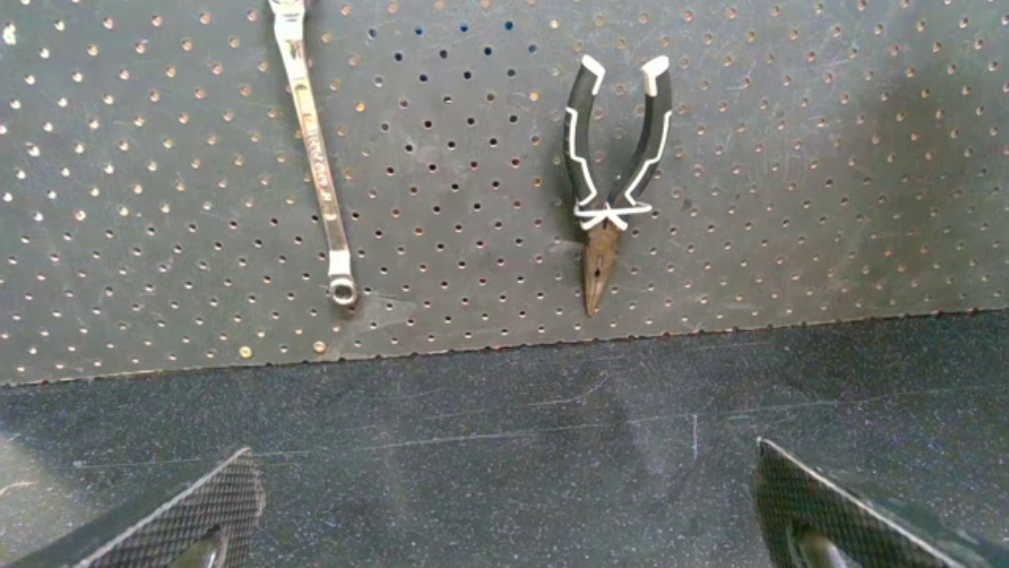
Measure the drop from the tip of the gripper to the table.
The drop is 15.1 cm.

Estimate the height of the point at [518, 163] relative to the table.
It's 12.9 cm up.

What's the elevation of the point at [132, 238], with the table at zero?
It's 10.0 cm up.

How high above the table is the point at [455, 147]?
Its height is 14.1 cm.

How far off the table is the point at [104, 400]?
It's 0.0 cm up.

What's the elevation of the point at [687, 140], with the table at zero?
Its height is 13.7 cm.

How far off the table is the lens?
It's 23.2 cm up.

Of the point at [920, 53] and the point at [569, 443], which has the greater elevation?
The point at [920, 53] is higher.

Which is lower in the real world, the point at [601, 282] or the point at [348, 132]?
The point at [601, 282] is lower.

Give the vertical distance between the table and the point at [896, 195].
Its height is 9.3 cm.

